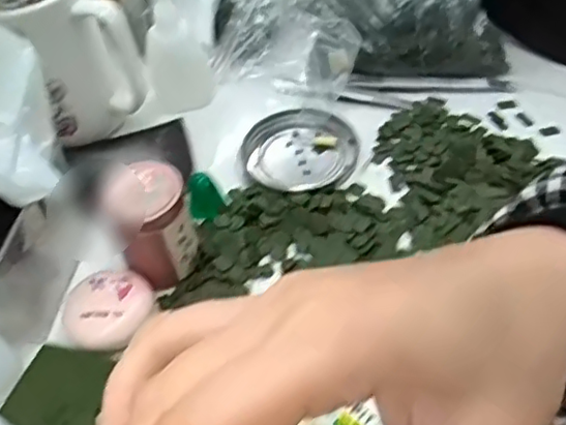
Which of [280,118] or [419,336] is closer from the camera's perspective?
[419,336]

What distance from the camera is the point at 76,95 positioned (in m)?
0.433

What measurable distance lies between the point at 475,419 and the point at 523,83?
1.241 feet

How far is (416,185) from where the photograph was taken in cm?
41.4

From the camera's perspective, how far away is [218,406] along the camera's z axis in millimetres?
141

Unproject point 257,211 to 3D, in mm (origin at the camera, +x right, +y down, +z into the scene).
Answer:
(-16, -1, 403)

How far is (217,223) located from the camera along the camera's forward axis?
0.398 meters

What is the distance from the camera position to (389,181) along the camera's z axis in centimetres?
42.5

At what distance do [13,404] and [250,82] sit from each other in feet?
0.919

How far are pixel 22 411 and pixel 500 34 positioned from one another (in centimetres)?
42.8

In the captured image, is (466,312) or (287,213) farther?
(287,213)

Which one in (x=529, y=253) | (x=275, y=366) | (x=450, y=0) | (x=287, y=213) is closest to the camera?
(x=275, y=366)

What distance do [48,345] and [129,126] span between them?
0.184m

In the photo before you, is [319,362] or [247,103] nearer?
[319,362]

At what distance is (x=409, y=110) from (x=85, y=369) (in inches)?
11.05

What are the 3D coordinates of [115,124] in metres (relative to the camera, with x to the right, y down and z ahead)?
(-0.120, -0.063, 0.463)

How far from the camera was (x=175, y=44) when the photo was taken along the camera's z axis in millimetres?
456

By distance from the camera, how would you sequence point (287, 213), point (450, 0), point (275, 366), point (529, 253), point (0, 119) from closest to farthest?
point (275, 366) → point (529, 253) → point (0, 119) → point (287, 213) → point (450, 0)

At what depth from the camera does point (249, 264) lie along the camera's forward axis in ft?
1.271

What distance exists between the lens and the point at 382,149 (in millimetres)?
443

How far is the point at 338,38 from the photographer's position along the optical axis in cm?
43.3

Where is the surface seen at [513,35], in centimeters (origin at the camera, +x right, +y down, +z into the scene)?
(18.3, -14.0, 50.6)
